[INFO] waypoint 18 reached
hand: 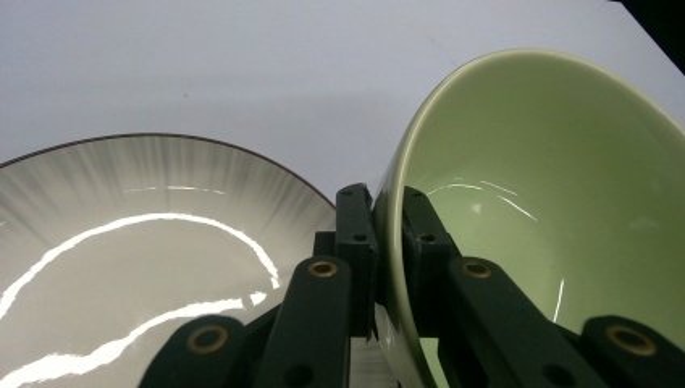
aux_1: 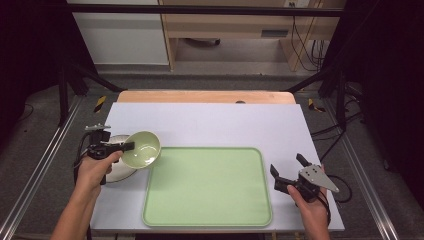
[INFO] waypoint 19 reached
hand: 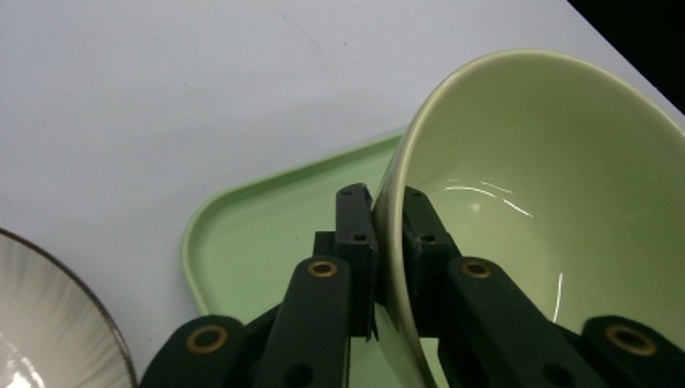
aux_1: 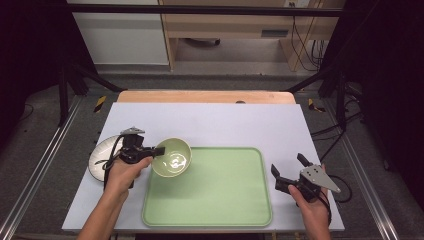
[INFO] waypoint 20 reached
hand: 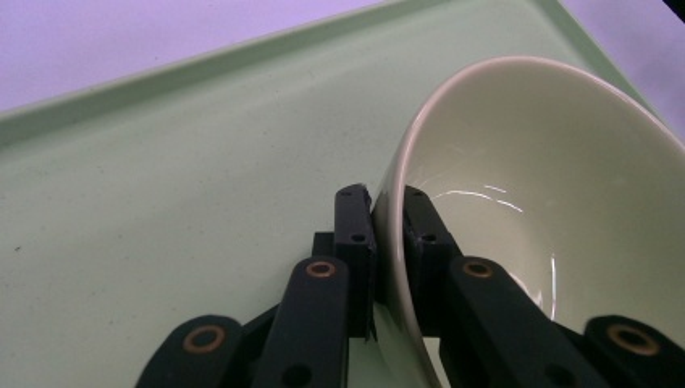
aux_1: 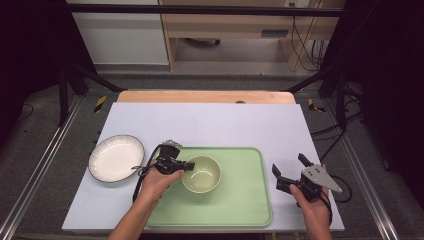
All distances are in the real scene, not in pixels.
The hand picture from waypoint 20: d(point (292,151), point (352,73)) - 54 millimeters
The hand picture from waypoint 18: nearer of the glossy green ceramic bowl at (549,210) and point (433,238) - point (433,238)
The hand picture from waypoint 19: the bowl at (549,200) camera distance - 166 millimeters
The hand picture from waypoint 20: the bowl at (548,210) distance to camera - 161 millimeters
